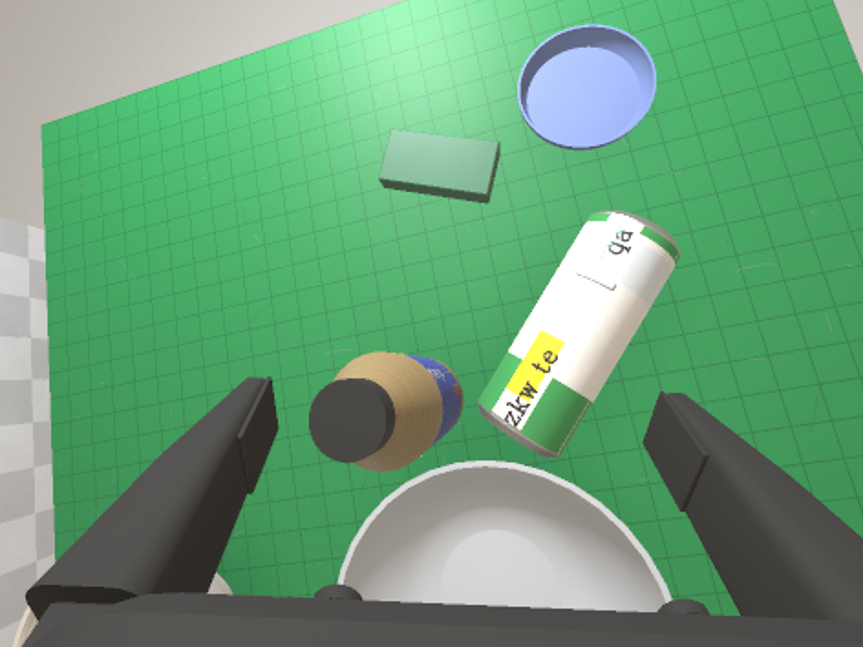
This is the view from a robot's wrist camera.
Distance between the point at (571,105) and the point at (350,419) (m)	0.254
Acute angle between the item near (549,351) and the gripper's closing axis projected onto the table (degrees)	60
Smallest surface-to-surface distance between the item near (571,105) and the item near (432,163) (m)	0.021
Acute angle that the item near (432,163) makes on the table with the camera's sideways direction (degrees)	13
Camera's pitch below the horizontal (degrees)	78
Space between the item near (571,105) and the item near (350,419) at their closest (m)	0.156
